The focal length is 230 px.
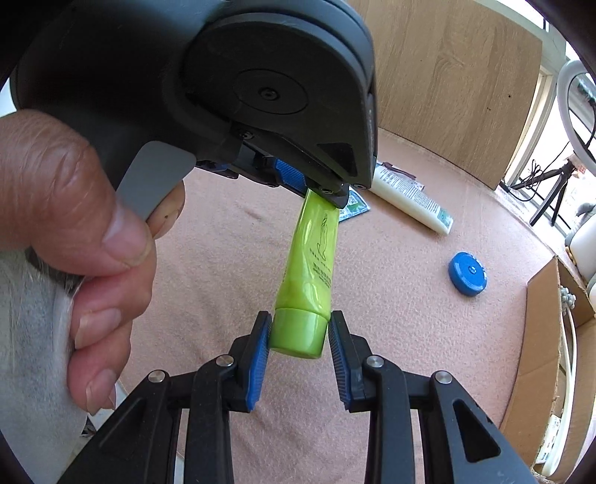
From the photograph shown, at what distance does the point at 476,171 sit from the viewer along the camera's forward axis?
338mm

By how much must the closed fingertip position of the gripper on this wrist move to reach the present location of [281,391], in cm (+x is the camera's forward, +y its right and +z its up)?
(1.2, -1.4, -5.7)

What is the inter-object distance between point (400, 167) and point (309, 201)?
0.269m

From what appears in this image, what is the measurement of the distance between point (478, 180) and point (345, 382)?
49.0 cm

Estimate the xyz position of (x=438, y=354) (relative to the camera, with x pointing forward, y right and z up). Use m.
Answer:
(0.158, 0.118, -0.082)

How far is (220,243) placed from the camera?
0.216 metres

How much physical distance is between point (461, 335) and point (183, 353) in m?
0.241

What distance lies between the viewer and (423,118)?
1.151ft

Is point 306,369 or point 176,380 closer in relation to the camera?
point 176,380

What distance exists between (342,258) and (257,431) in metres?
0.164

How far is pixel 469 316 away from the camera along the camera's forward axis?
0.587 feet

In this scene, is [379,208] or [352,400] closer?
[352,400]

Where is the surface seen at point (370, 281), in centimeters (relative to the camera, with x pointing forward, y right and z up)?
(19.9, 6.4, -2.1)

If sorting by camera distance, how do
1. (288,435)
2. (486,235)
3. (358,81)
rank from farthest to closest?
1. (486,235)
2. (288,435)
3. (358,81)

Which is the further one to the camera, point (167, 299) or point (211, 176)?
point (211, 176)

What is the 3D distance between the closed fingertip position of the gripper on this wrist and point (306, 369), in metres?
0.050

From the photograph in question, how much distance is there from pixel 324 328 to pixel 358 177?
0.071 metres

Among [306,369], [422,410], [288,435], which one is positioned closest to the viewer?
[422,410]

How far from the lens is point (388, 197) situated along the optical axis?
0.247m

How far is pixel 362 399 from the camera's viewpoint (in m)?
0.063

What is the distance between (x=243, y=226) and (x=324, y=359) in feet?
0.491

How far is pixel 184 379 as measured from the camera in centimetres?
7.0

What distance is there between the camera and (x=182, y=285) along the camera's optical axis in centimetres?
18.7

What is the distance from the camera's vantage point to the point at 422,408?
0.061 m

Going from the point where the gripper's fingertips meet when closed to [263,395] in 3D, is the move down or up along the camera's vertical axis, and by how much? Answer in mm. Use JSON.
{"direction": "down", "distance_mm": 59}

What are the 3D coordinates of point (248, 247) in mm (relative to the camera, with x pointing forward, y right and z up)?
(215, -48, 11)

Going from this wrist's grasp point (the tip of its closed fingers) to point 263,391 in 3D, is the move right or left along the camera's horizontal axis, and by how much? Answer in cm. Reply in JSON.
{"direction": "left", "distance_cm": 2.6}
